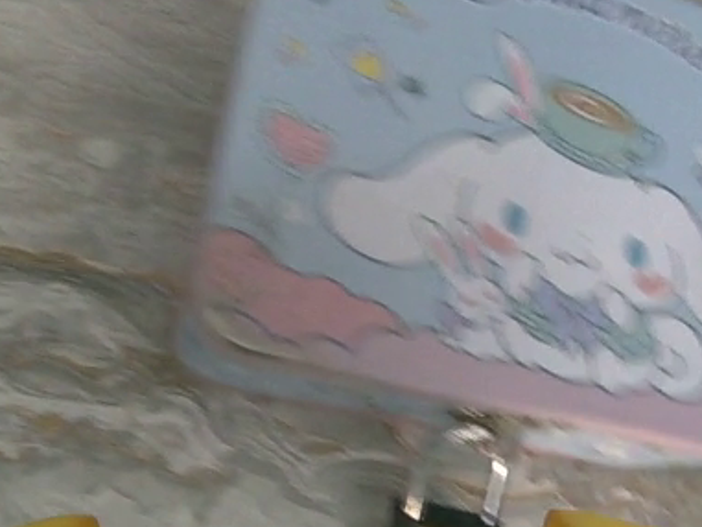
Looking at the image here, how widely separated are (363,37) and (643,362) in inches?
4.10

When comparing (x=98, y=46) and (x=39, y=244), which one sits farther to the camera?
(x=98, y=46)

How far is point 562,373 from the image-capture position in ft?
0.56

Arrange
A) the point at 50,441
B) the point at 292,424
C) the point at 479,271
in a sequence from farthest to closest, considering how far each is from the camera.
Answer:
the point at 292,424 → the point at 50,441 → the point at 479,271

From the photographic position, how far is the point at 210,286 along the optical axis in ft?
0.49

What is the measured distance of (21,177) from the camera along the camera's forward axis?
8.44 inches

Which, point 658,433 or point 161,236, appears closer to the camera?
point 658,433

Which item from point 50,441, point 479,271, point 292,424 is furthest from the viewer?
point 292,424

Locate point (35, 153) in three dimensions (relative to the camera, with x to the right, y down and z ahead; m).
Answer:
(-0.097, -0.034, 0.218)

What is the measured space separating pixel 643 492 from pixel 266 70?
0.640ft

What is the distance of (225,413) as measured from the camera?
8.47 inches

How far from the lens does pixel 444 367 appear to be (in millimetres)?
161

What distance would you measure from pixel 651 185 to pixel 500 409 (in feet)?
0.25

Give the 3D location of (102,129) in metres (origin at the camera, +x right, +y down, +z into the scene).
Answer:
(-0.079, -0.042, 0.227)

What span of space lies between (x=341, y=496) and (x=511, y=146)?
11.5cm

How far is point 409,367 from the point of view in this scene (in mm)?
158

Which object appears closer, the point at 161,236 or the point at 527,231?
the point at 527,231

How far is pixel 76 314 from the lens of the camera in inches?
8.22

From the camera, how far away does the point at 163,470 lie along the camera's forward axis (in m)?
0.20

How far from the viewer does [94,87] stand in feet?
0.75

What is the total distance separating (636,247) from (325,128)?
3.35 inches

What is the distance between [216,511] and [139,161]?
111mm

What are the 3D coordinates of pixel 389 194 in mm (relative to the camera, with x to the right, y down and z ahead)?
(9, -16, 168)
